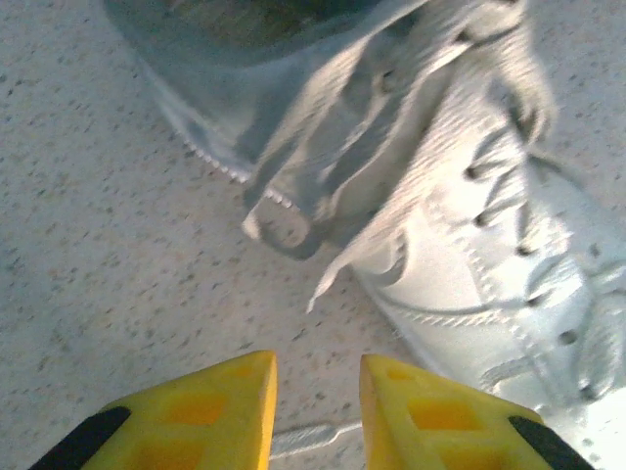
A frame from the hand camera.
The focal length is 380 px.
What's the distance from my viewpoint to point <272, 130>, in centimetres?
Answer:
9.5 cm.
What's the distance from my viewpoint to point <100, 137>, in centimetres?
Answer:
18.4 cm.
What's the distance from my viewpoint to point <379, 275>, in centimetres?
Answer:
11.2 cm.
